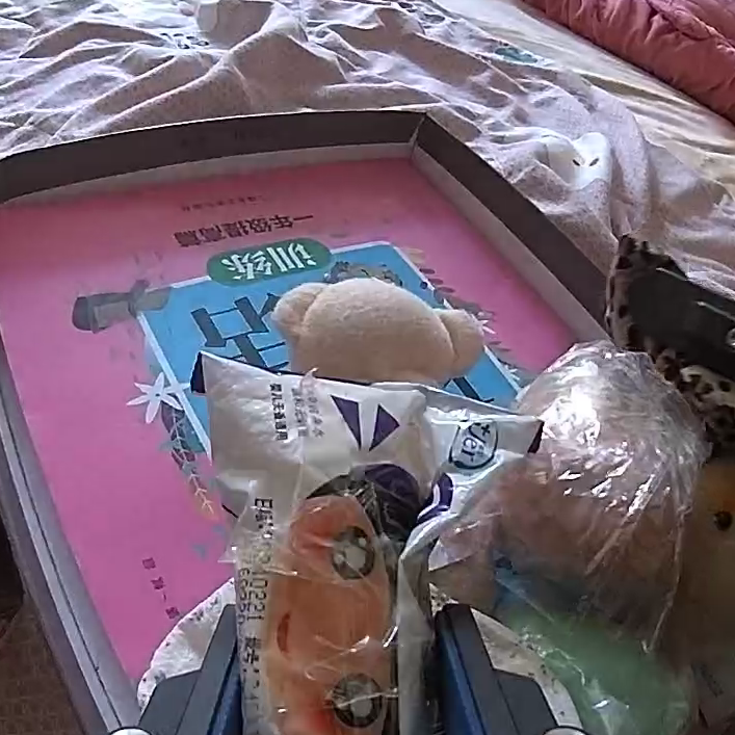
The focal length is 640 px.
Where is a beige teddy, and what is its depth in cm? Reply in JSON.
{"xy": [373, 325], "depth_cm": 16.9}
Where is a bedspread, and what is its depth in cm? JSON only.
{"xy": [108, 3], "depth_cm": 37.0}
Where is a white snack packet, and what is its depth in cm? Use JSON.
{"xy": [347, 565], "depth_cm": 10.1}
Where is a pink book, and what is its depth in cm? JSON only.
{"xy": [108, 398], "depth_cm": 18.3}
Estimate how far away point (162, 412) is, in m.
0.185
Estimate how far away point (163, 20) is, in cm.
37.9
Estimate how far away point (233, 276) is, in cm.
22.4
